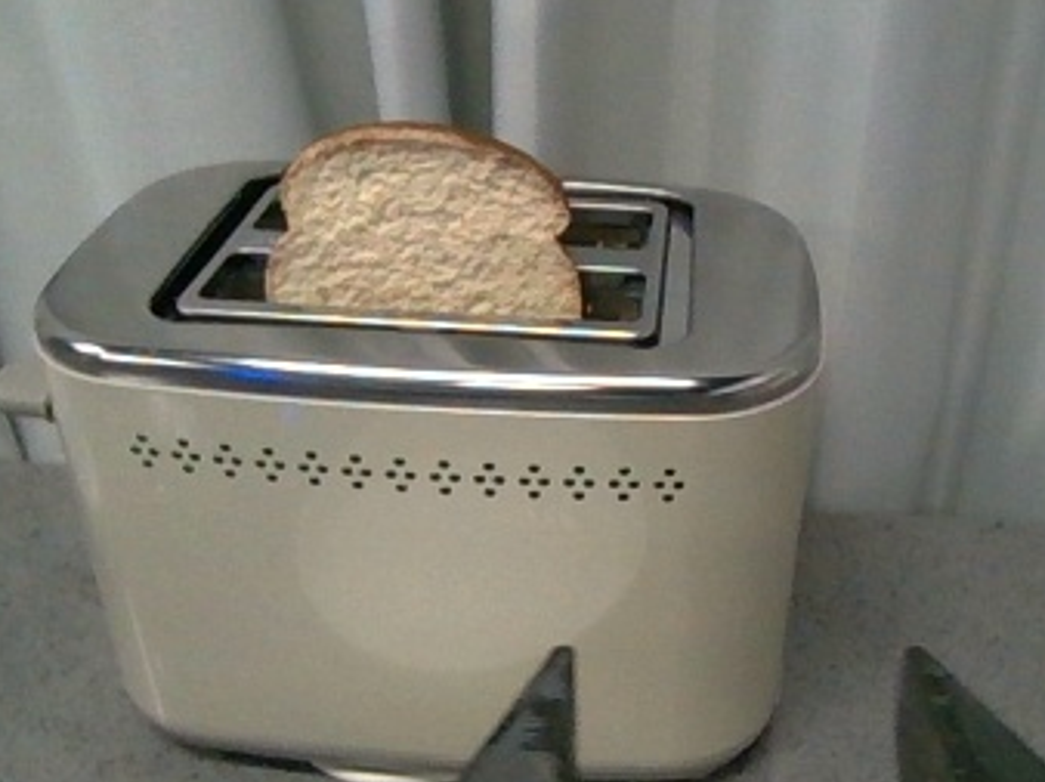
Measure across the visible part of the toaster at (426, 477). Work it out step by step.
True size ≈ 23.6 cm
Edges: (65, 455), (802, 501)
Size in pixels = sqrt((802 - 65)^2 + (501 - 455)^2) = 738 px
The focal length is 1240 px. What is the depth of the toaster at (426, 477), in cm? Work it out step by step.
Distance = focal length * true size / size in pixels = 1240 * 23.6 / 738 = 39.7 cm
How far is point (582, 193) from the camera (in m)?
0.47
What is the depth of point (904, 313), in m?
0.58
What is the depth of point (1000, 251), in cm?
58.1
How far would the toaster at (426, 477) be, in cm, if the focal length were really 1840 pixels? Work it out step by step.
Distance = focal length * true size / size in pixels = 1840 * 23.6 / 738 = 58.8 cm
